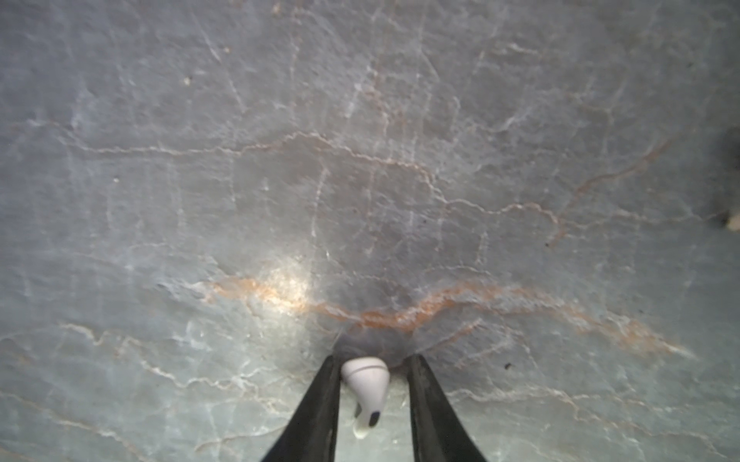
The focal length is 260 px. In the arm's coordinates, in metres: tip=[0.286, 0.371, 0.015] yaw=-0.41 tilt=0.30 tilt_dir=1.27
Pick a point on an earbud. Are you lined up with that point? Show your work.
Earbud: pixel (366, 376)
Spot straight below the gripper: (371, 370)
Offset right in the image ≈ -0.001 m
Offset up in the image ≈ 0.000 m
Image right, in the arm's axes = (cos(yaw), sin(yaw)) = (cos(-0.41), sin(-0.41)) = (0.917, -0.399)
Image up, in the arm's axes = (-sin(yaw), cos(yaw)) = (0.399, 0.917)
Move = offset right × image right + offset up × image up = -0.001 × (0.917, -0.399) + 0.000 × (0.399, 0.917) = (-0.001, 0.000) m
Target = tip + move = (0.286, 0.371) + (-0.001, 0.000) = (0.285, 0.371) m
Distance to move = √((-0.001)² + 0.000²) = 0.001 m
Lined up (within 0.02 m)? 0.001 < 0.02, so yes
